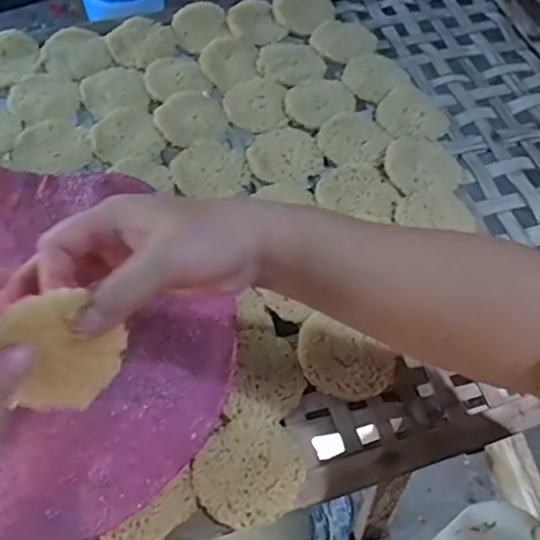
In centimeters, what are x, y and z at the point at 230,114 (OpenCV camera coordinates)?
(-4.3, -17.1, 59.3)

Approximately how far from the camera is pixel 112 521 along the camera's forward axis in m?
0.362

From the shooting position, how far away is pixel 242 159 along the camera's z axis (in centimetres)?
55.4

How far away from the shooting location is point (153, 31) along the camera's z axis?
0.650 m

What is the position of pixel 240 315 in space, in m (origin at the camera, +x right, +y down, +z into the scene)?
(-0.025, 0.039, 0.458)

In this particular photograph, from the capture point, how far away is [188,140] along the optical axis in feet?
1.858

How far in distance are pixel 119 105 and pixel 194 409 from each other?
0.360 meters

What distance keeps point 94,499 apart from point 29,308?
0.186m

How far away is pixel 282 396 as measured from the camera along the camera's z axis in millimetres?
427

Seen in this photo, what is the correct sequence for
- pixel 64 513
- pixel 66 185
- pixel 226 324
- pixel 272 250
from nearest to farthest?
pixel 272 250 < pixel 64 513 < pixel 226 324 < pixel 66 185

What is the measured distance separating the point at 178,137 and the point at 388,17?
35.1cm

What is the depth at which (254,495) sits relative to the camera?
0.376 m

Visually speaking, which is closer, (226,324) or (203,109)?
(226,324)

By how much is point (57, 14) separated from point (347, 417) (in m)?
2.137

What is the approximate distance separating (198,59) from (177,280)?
453 mm

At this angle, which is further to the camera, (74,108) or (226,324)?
(74,108)

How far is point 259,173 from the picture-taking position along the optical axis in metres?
0.546

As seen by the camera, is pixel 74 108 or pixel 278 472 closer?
pixel 278 472

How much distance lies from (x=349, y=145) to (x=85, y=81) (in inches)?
11.89

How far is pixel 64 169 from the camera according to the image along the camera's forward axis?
54.6 cm

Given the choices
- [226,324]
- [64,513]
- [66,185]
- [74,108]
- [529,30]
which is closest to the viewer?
[64,513]

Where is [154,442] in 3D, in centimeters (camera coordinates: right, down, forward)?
(-8.5, 12.7, 39.7)

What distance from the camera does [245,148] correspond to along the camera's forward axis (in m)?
0.575
